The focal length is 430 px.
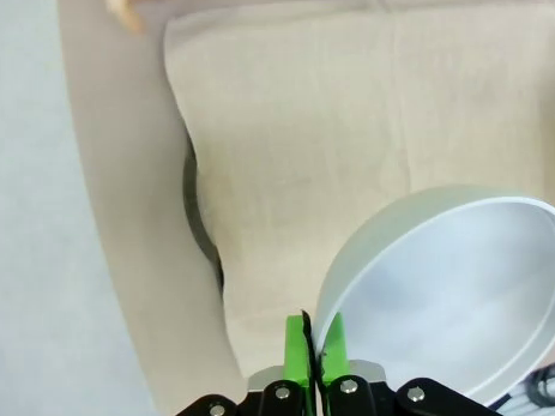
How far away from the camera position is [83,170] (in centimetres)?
38.4

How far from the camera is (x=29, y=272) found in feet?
1.312

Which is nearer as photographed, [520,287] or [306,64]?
[520,287]

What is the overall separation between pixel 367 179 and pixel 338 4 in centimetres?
17.3

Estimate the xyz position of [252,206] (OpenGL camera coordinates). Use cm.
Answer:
(-2.4, 0.1, -41.3)

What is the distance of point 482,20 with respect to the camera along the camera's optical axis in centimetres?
38.0

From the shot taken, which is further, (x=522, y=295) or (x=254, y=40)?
(x=254, y=40)

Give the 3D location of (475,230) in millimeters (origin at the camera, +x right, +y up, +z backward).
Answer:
(75, -9, -153)

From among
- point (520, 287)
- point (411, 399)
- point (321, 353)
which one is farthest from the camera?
point (520, 287)

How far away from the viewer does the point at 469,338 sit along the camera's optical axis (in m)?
0.176

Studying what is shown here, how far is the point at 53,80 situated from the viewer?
1.213 ft

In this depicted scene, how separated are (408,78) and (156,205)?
0.886ft

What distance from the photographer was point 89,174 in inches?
15.16

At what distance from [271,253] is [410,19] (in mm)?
268

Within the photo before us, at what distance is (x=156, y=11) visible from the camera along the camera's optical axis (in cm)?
36.2

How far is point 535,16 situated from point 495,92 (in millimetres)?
106

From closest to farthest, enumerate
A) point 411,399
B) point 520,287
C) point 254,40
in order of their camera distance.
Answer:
point 411,399, point 520,287, point 254,40

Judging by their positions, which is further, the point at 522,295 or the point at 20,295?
the point at 20,295

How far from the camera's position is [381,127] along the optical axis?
401 mm

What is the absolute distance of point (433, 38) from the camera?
386mm

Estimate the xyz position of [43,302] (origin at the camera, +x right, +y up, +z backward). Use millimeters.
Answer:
(-247, -102, -409)

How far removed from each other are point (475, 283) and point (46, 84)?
39.6 cm

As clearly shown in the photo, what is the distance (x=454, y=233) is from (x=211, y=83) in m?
0.287
